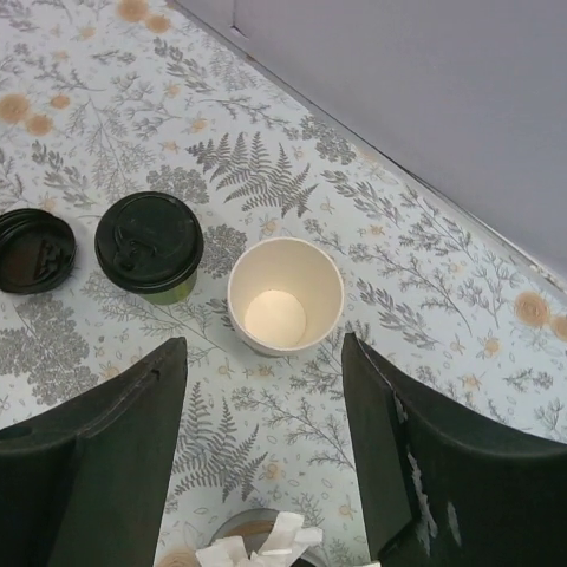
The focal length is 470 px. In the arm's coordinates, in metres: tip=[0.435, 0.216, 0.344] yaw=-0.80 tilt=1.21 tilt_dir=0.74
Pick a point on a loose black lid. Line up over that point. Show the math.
Loose black lid: pixel (26, 251)
Spot straight below the gripper: (243, 416)
Error right in the picture ~ -0.226 m
Error up in the picture ~ 0.161 m
Picture right, in the arm's axes = (cos(yaw), sin(yaw)) = (cos(-0.80), sin(-0.80)) = (0.697, -0.717)
Picture up, in the arm's axes = (-sin(yaw), cos(yaw)) = (0.717, 0.697)
Move = error right * picture right + error up * picture up = -0.226 * (0.697, -0.717) + 0.161 * (0.717, 0.697) = (-0.042, 0.274) m
New position = tip + move = (0.435, 0.216) + (-0.042, 0.274) = (0.393, 0.490) m
Distance to move = sqrt((-0.042)**2 + 0.274**2) = 0.277 m
Lined up already (within 0.02 m)? 0.277 >= 0.02, so no
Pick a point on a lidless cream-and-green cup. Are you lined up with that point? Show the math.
Lidless cream-and-green cup: pixel (284, 295)
Spot straight below the gripper: (243, 416)
Error right in the picture ~ 0.037 m
Error up in the picture ~ 0.113 m
Picture right, in the arm's axes = (cos(yaw), sin(yaw)) = (cos(-0.80), sin(-0.80)) = (0.697, -0.717)
Picture up, in the arm's axes = (-sin(yaw), cos(yaw)) = (0.717, 0.697)
Move = error right * picture right + error up * picture up = 0.037 * (0.697, -0.717) + 0.113 * (0.717, 0.697) = (0.107, 0.052) m
New position = tip + move = (0.435, 0.216) + (0.107, 0.052) = (0.542, 0.268) m
Distance to move = sqrt(0.107**2 + 0.052**2) = 0.119 m
Lined up (within 0.02 m)? 0.119 >= 0.02, so no
